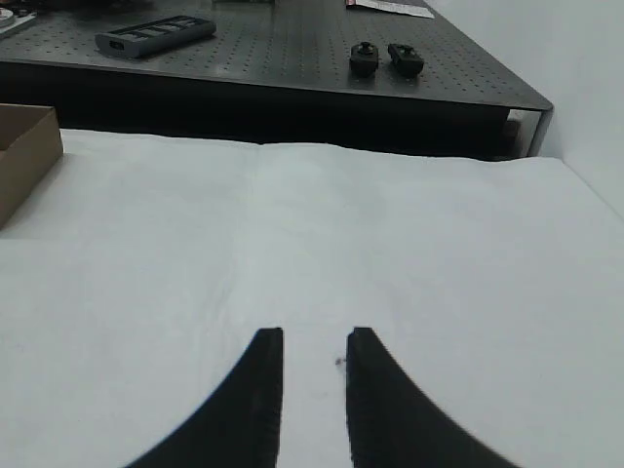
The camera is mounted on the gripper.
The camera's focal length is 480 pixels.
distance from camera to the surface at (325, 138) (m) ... 0.66
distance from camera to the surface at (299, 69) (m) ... 0.69
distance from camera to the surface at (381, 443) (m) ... 0.07
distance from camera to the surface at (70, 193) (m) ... 0.44
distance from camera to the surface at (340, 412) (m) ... 0.28
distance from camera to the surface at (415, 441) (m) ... 0.07
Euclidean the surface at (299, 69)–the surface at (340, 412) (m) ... 0.52
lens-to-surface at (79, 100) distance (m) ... 0.63
